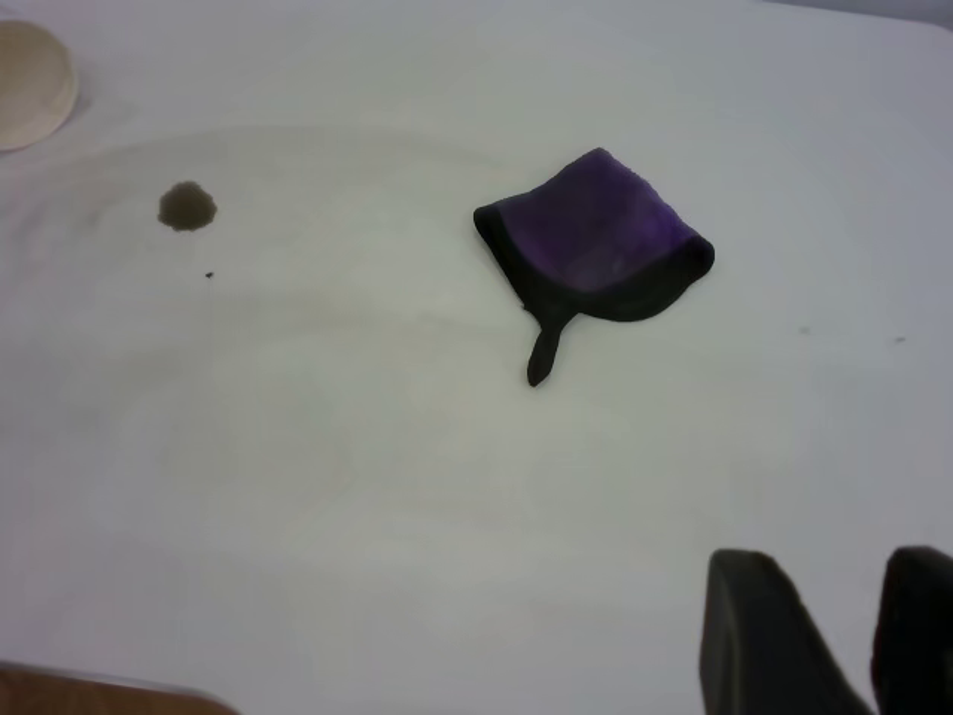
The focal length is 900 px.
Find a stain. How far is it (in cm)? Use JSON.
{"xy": [186, 209], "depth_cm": 59.3}
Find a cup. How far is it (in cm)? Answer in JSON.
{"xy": [37, 75], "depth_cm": 64.0}
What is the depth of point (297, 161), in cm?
61.8
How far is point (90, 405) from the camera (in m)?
0.52
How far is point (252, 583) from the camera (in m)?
0.47
